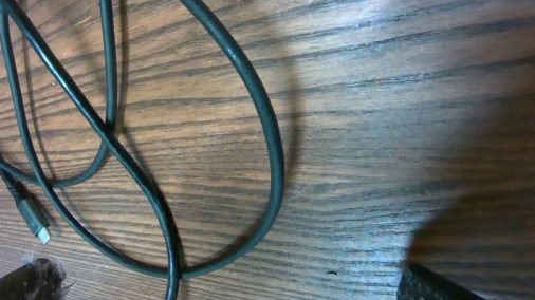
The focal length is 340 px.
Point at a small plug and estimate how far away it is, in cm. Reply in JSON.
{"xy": [29, 207], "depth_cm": 19.6}
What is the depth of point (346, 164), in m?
0.100
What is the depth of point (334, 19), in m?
0.089
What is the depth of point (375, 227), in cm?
10.1
